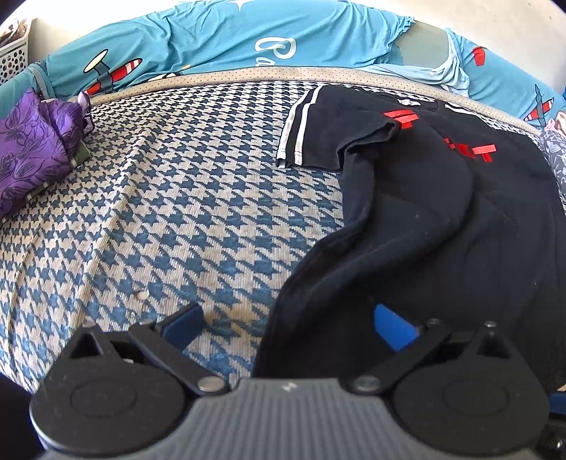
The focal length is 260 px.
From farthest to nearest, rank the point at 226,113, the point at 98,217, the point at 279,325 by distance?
the point at 226,113 > the point at 98,217 > the point at 279,325

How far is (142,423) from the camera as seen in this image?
0.042m

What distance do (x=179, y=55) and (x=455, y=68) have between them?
576 millimetres

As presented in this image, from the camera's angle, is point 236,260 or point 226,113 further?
point 226,113

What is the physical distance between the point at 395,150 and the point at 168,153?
244 millimetres

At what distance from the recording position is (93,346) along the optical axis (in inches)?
2.84

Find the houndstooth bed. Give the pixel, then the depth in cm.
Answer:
(159, 212), 20.5 cm

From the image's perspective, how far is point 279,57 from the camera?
0.404m

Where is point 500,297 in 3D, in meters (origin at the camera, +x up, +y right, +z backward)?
(-0.043, 0.172, -0.161)

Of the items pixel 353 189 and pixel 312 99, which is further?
pixel 312 99

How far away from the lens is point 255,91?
0.367m

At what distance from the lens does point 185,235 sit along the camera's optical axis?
19.1cm

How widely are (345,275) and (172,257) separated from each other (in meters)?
0.120

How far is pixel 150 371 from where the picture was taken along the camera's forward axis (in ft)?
0.198

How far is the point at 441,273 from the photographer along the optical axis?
16.8 centimetres

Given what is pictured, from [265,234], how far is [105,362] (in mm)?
148

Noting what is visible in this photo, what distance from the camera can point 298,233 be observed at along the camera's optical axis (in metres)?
0.197

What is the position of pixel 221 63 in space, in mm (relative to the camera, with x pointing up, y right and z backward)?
(339, -127, -400)
